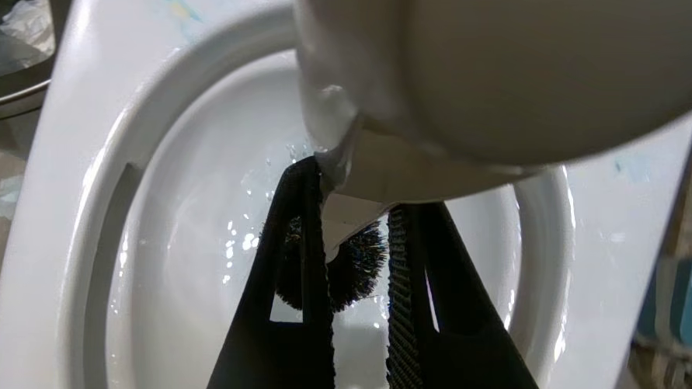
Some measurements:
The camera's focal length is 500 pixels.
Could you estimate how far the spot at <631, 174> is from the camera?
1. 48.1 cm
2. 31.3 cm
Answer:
2
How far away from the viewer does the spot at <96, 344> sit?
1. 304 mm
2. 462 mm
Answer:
1
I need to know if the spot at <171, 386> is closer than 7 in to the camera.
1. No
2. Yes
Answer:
1
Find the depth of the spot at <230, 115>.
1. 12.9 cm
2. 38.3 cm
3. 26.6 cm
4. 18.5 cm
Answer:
2
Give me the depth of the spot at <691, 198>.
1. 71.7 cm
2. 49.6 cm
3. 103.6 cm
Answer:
1
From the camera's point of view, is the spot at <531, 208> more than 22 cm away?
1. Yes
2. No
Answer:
1
